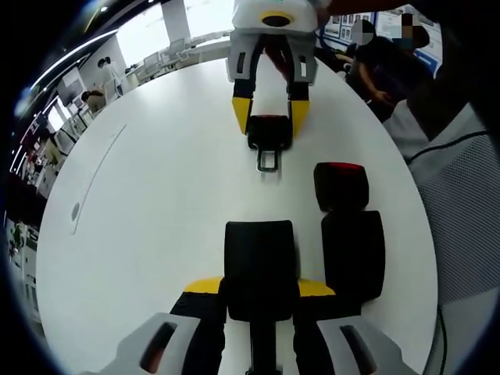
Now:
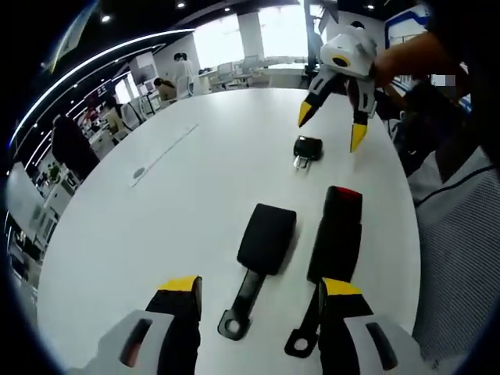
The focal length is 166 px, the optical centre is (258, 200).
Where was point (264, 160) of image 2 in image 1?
[213, 146]
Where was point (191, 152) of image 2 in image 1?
[122, 164]
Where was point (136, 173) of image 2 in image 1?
[73, 212]
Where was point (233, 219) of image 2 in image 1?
[199, 248]
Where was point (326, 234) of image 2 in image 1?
[344, 241]
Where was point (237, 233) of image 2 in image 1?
[211, 268]
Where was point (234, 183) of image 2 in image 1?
[182, 191]
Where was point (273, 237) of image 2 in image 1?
[271, 270]
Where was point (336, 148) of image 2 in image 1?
hidden
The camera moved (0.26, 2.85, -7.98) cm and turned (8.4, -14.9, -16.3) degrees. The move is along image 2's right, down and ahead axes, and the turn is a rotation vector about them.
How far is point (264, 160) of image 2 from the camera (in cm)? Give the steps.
Match in image 1: (213, 146)
Lens distortion: small
With the camera's turn undone = (213, 146) rotated by (-8.4, 14.9, 16.3) degrees = (270, 169)
Disparity in y = 169 − 160 = 9 px, too small to triangulate
Estimated depth ≈ 30.2 cm
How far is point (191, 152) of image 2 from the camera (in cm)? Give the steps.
Match in image 1: (122, 164)
Lens distortion: too large to triangulate
Estimated depth ≈ 35.7 cm
